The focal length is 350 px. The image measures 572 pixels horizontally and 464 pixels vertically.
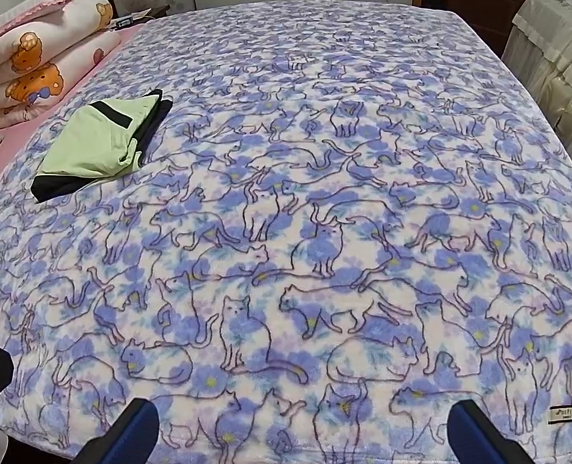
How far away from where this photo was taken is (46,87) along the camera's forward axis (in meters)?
0.990

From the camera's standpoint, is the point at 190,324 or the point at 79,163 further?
the point at 79,163

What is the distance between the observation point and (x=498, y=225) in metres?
0.486

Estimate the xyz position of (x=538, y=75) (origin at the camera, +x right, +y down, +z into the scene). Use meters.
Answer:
(1.177, -0.845, 1.206)

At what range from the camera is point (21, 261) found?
0.547 m

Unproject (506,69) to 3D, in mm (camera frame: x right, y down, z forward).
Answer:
(671, -560, 834)

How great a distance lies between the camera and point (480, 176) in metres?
0.553

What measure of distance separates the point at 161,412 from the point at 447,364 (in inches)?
14.43

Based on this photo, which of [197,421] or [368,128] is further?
[368,128]

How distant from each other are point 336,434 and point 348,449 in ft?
0.077

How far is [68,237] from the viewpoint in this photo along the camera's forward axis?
56.7cm

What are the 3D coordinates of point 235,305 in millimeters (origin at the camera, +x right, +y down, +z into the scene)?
(-68, 96, 445)

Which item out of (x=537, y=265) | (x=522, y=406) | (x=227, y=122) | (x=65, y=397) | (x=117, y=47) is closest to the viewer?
(x=522, y=406)

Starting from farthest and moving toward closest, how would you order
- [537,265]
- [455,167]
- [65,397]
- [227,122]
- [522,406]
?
[227,122] → [455,167] → [537,265] → [65,397] → [522,406]

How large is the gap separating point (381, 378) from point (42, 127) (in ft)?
3.714

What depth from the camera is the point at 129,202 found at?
593mm

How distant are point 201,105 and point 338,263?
0.544 metres

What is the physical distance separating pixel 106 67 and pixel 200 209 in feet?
3.397

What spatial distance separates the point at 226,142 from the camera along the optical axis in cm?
66.5

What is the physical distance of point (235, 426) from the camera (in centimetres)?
34.3

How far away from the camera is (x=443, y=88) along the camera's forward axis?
755mm

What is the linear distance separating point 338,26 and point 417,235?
97.9 cm
